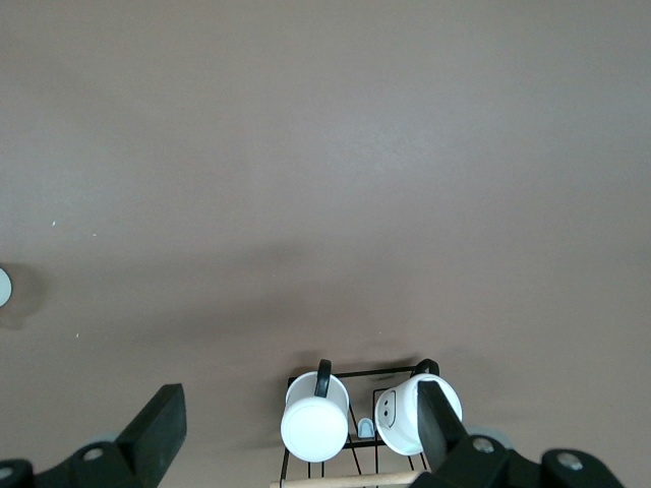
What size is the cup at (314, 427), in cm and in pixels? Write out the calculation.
Real size ≈ 12.0 cm
Edge pixels: (314, 371), (314, 462)
Size in the image = 462 - 371 = 91 px
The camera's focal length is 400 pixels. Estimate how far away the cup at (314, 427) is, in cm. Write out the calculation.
Distance = focal length × real size / size in the image = 400 × 12.0 / 91 = 52.7 cm
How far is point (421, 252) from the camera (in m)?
0.62
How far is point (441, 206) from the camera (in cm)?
60.7
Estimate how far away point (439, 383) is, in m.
0.51
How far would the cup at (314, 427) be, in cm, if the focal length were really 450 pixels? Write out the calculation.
Distance = focal length × real size / size in the image = 450 × 12.0 / 91 = 59.3 cm
